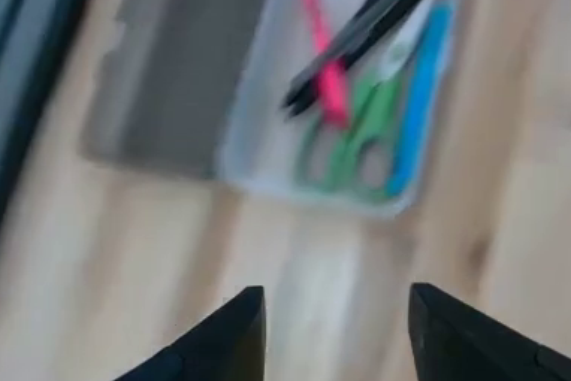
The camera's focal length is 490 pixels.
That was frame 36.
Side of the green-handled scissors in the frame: right.
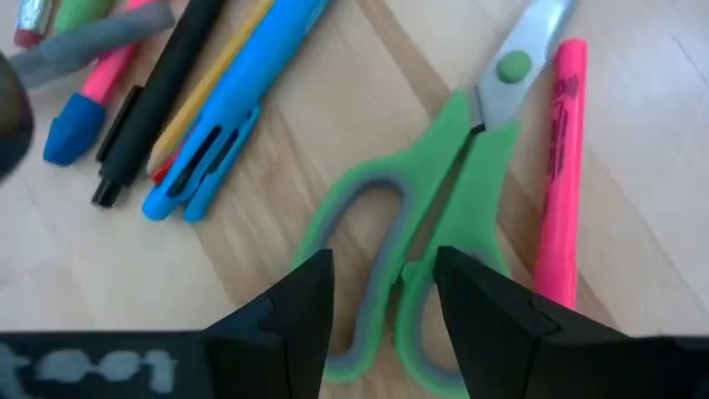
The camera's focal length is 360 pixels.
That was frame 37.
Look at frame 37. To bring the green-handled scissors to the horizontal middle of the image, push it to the left.
